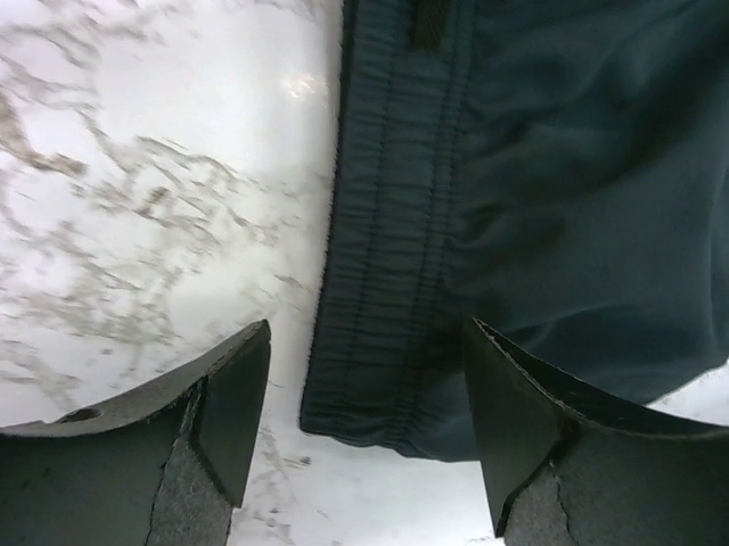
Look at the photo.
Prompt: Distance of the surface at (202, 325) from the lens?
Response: 6.4 inches

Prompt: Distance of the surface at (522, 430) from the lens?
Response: 3.6 inches

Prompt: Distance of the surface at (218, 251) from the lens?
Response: 6.3 inches

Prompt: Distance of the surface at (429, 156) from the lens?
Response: 6.1 inches

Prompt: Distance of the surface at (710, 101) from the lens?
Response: 6.4 inches

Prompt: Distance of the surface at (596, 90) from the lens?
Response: 6.6 inches

